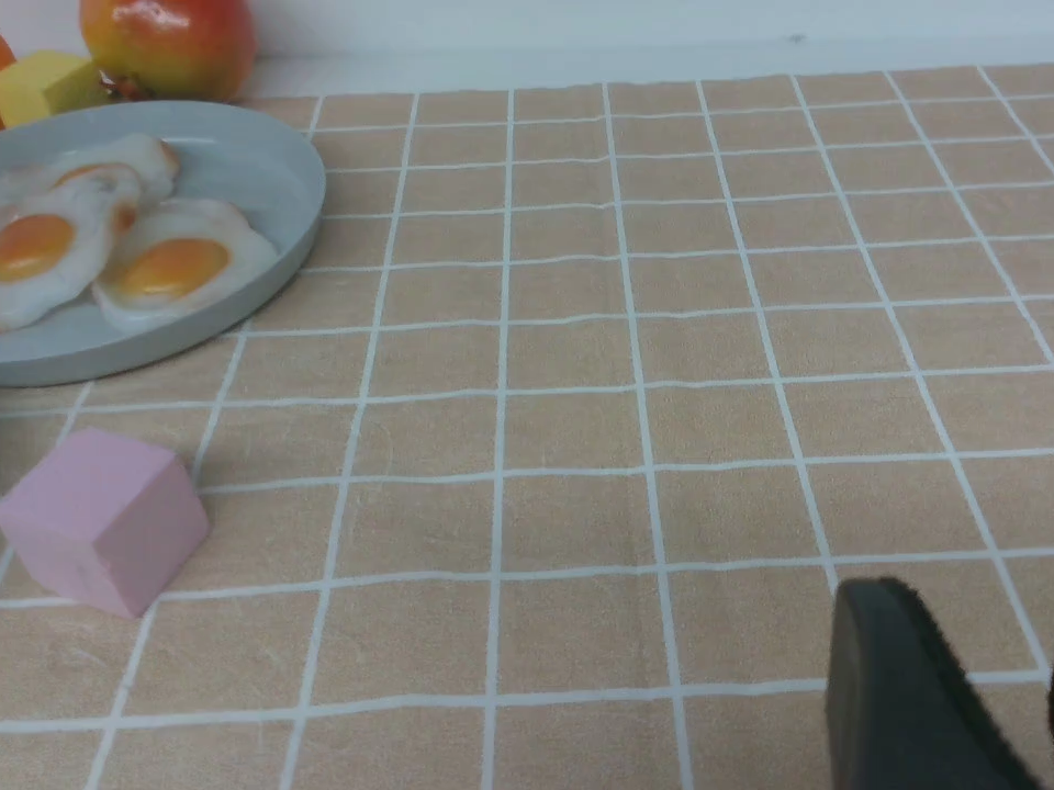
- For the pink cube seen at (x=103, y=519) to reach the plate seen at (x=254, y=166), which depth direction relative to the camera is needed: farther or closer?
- Farther
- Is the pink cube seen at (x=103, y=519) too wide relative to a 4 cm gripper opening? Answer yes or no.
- Yes
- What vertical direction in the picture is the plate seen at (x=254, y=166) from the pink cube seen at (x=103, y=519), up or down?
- Up
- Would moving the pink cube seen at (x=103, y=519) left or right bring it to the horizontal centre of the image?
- Right
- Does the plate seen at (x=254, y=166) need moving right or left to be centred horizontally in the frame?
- Right
